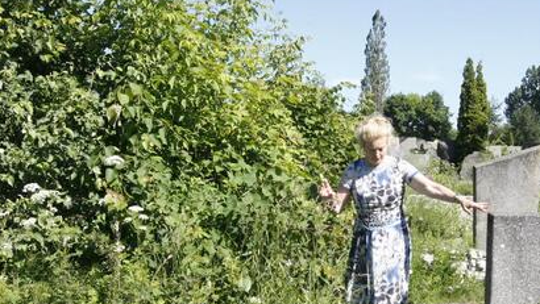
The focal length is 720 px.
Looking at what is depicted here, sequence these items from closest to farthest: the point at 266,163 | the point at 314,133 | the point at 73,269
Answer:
the point at 73,269 < the point at 266,163 < the point at 314,133

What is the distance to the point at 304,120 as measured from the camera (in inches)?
363

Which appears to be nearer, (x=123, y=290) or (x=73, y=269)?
(x=123, y=290)

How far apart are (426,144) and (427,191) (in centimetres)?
2936

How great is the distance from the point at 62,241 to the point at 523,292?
324cm

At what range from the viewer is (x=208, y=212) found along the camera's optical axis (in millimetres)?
5430

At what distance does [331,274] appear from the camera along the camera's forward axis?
197 inches

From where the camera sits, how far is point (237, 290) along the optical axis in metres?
4.72

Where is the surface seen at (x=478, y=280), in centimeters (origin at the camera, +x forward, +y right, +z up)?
(757, 227, -140)

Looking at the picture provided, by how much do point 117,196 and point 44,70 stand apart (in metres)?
1.61

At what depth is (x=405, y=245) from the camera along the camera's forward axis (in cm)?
459

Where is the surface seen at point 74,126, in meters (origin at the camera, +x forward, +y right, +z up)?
(5.86, -1.54, 0.19)

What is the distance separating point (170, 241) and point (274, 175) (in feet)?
4.11

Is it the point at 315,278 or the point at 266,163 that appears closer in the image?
the point at 315,278

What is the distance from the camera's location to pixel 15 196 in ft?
19.1

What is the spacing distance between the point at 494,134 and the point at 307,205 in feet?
180

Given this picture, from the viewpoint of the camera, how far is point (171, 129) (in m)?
5.93

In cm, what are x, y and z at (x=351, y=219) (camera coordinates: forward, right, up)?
(616, 70, -58)

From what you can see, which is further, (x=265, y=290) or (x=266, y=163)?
(x=266, y=163)

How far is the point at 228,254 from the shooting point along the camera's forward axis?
16.1 ft

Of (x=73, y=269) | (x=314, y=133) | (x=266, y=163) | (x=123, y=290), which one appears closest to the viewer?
(x=123, y=290)

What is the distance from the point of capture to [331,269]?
5009 mm

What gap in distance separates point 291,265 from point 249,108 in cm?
192
